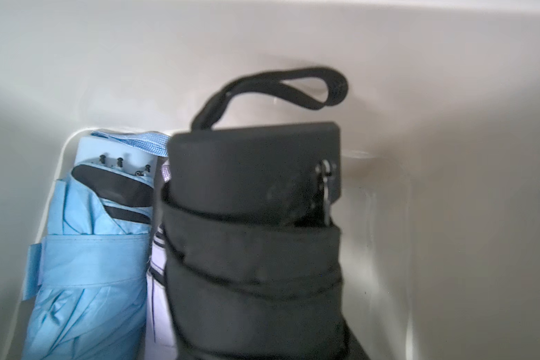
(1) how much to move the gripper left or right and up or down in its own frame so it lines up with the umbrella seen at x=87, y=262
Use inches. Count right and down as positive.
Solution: (-4.6, 0.8)
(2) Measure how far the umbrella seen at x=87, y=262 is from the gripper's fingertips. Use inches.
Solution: 5.1
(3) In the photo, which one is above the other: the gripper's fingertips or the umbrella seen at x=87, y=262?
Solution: the umbrella seen at x=87, y=262
